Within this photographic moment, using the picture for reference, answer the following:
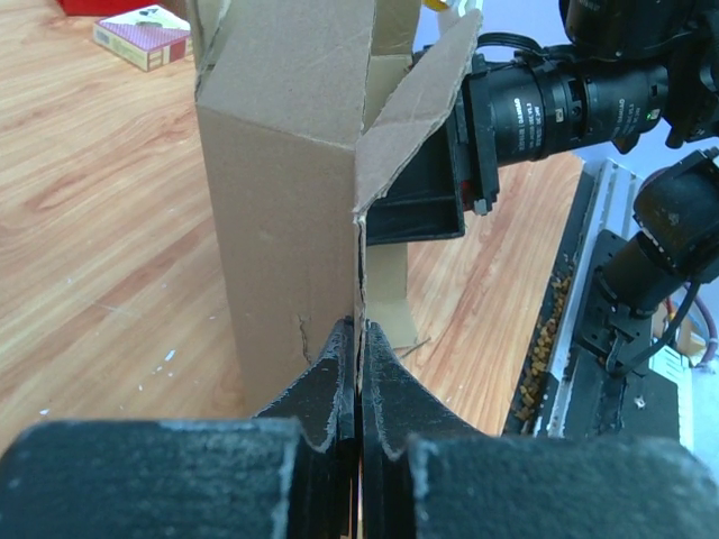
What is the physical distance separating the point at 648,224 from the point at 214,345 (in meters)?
0.372

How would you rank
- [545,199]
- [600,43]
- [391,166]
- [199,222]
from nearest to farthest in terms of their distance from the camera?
1. [391,166]
2. [600,43]
3. [199,222]
4. [545,199]

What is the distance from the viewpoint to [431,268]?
0.429 meters

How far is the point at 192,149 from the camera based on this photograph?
0.430 m

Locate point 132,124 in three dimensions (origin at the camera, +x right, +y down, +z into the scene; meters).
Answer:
(-0.200, -0.128, 0.427)

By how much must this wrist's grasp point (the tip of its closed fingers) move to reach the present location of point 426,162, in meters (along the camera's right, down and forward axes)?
(0.036, -0.077, 0.113)

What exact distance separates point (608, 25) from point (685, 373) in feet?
1.160

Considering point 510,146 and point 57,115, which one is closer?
point 510,146

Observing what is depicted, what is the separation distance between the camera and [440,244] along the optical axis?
1.498ft

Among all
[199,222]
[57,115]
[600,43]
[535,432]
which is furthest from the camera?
[57,115]

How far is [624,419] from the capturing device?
1.249ft

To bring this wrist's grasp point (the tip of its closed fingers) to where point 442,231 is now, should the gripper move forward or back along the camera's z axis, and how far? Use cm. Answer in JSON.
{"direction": "forward", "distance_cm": 13.0}

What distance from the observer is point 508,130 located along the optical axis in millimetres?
264

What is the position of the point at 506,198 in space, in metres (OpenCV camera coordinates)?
(0.166, -0.081, 0.549)

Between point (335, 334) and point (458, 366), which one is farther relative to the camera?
point (458, 366)

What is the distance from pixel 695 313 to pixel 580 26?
40.7cm

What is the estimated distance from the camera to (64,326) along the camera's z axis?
0.949 feet

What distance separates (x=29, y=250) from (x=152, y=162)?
125mm

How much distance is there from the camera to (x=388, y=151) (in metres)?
0.125

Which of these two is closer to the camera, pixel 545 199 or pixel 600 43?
pixel 600 43

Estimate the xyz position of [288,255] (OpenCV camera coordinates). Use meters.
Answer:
(-0.022, -0.004, 0.154)

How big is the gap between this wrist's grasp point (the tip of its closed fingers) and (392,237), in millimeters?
139

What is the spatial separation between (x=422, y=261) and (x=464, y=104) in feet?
0.649

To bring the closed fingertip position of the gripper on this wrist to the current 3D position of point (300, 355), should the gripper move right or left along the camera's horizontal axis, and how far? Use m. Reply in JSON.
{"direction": "left", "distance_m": 0.021}

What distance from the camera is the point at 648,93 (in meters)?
0.264

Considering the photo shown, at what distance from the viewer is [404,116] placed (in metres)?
0.125
